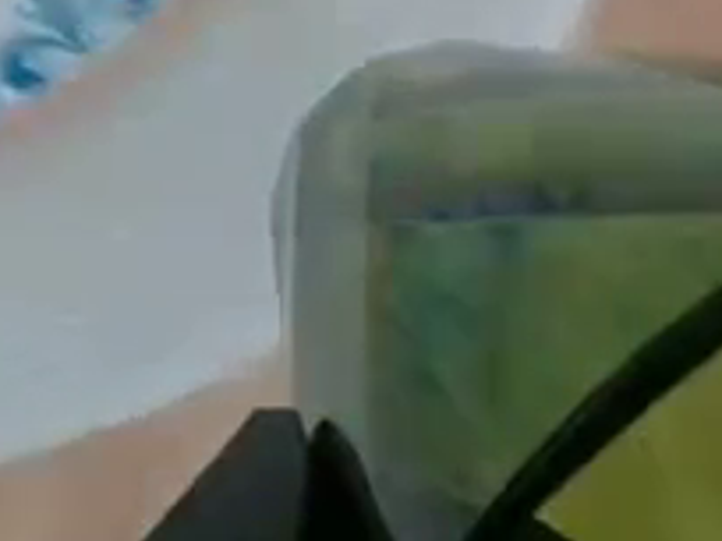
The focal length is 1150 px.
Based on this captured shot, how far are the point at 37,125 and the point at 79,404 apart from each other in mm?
71

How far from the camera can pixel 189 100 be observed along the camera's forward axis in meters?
0.26

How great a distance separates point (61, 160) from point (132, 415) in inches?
2.67

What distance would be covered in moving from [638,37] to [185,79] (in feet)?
0.36

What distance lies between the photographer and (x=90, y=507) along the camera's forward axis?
28.9cm

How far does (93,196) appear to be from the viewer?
259 mm

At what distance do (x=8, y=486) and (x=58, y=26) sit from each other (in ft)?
0.39

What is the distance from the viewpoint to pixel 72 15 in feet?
0.76

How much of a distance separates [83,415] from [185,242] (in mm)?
51

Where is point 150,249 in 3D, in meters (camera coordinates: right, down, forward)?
(-0.050, -0.005, 0.267)

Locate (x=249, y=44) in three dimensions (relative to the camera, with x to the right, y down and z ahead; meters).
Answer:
(-0.026, -0.051, 0.257)

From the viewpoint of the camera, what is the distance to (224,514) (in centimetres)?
7.9

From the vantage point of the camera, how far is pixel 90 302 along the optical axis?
0.877 feet

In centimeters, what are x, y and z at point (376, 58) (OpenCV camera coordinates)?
(0.3, -5.0, 27.0)

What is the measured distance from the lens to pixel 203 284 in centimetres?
27.4

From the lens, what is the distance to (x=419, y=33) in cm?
26.6

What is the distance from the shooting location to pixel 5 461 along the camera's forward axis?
0.28 meters
